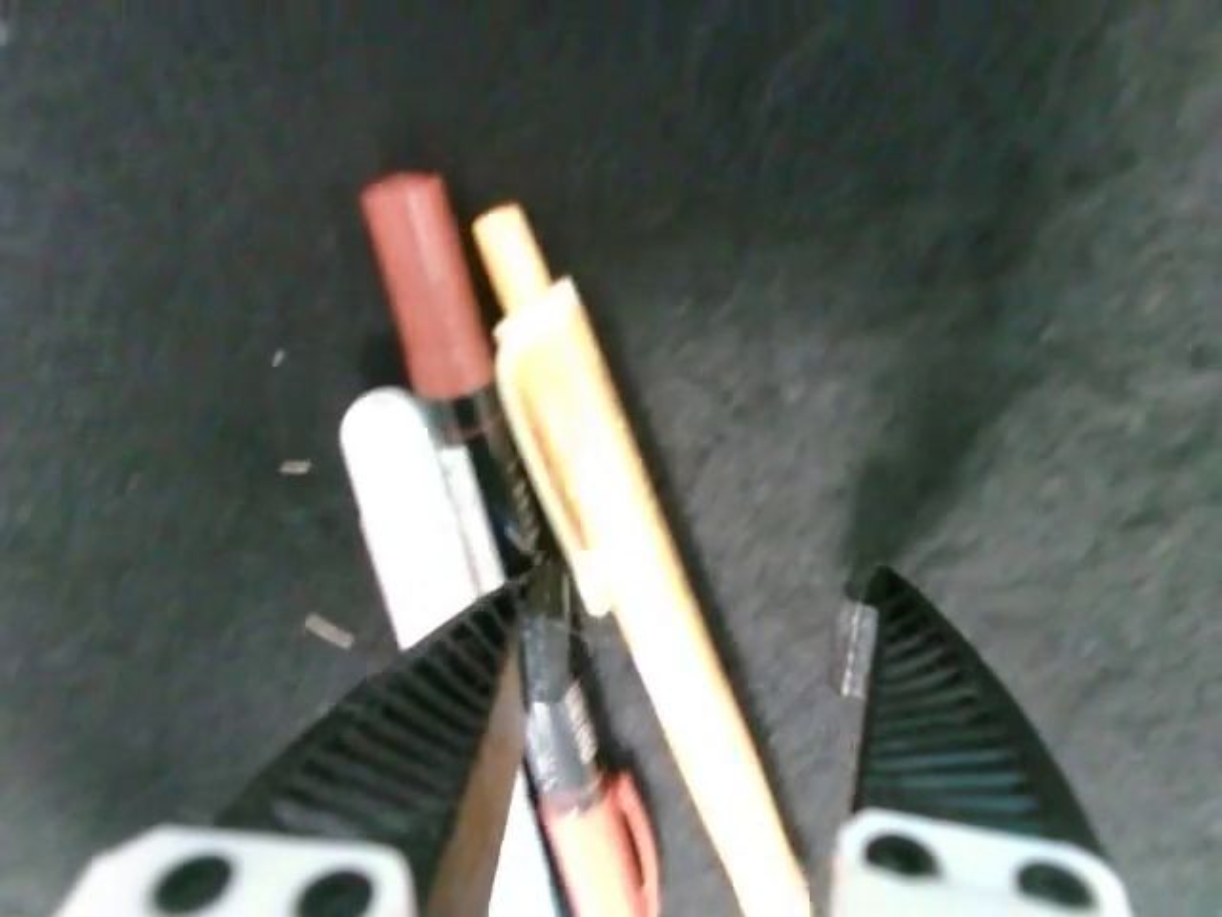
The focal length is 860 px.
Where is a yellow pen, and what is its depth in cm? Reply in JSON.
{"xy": [611, 535], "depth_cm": 13.1}
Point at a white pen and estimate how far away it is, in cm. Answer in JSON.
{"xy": [405, 488], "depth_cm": 12.6}
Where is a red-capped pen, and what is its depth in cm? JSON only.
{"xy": [424, 287], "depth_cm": 11.5}
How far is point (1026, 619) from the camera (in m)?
0.148
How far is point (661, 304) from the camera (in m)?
0.124
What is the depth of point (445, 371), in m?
0.120
